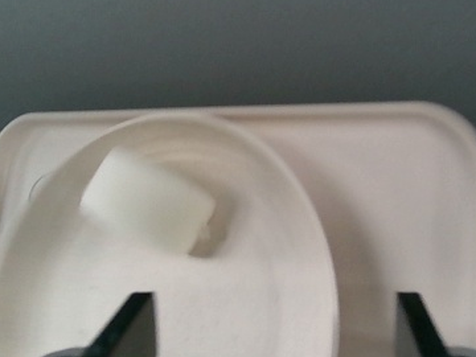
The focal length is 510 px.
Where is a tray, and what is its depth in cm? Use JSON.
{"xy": [402, 176], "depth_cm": 24.2}
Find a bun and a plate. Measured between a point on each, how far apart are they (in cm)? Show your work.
Bun: at (148, 204), depth ≈ 28.0 cm
Plate: at (72, 280), depth ≈ 29.9 cm
Gap in the image plane ≈ 7.0 cm
Depth gap = 29.9 - 28.0 = 1.9 cm
Distance = √(gap in the image plane² + depth gap²) = √(7.0² + 1.9²) = 7.3 cm
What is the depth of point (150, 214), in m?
0.280
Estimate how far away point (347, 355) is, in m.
0.236
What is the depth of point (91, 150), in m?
0.302
